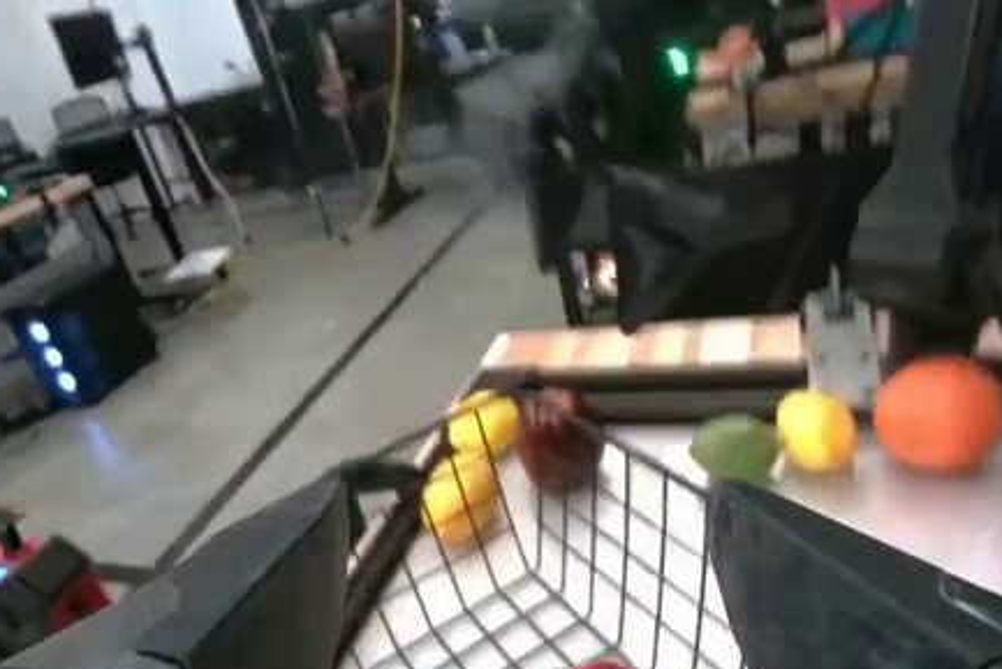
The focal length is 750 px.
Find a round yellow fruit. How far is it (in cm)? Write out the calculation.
Pixel: (813, 415)
Edge pixels: (815, 392), (815, 471)
Apparent size = 471 - 392 = 79 px
True size ≈ 5.4 cm
Distance = focal length × true size / apparent size = 750 × 5.4 / 79 = 51.3 cm
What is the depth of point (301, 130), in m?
5.187
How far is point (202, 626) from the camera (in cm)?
6.3
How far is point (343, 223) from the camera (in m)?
4.980
